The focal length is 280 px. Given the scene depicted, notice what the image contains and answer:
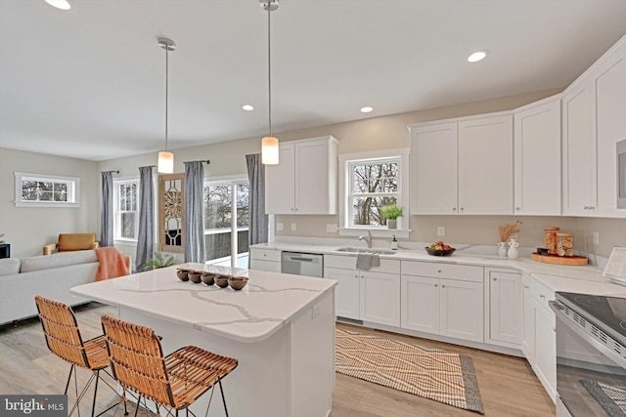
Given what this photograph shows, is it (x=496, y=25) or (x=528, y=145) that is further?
(x=528, y=145)

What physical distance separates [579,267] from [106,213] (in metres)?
8.46

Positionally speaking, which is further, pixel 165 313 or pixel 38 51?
pixel 38 51

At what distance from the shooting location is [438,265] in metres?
2.95

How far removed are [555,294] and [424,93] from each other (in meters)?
2.29

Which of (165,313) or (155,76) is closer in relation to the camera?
(165,313)

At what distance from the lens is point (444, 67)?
2.60 meters

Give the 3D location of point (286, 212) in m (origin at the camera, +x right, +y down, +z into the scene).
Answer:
(-0.40, 0.06, 4.22)

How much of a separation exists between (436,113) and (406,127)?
39cm

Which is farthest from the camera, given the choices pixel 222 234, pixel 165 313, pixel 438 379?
pixel 222 234

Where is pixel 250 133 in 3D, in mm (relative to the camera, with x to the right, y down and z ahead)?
(-1041, -1262, 4727)

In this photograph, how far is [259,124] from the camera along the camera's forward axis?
4.27 metres

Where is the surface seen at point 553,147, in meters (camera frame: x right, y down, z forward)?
(2.22, -0.56, 2.61)

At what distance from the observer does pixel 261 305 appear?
1.56 meters

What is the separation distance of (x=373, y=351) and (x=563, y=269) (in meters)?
1.86

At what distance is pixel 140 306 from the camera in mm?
1555

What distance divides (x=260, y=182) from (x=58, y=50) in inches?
108

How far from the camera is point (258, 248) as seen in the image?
13.3 feet

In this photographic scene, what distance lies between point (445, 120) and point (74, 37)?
3.48 m

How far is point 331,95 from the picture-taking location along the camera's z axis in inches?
126

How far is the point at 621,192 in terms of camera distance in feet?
5.89

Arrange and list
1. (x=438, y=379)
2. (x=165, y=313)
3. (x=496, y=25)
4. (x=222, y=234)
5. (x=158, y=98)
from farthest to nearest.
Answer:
(x=222, y=234) > (x=158, y=98) > (x=438, y=379) > (x=496, y=25) > (x=165, y=313)

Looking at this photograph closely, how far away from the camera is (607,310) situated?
58.5 inches
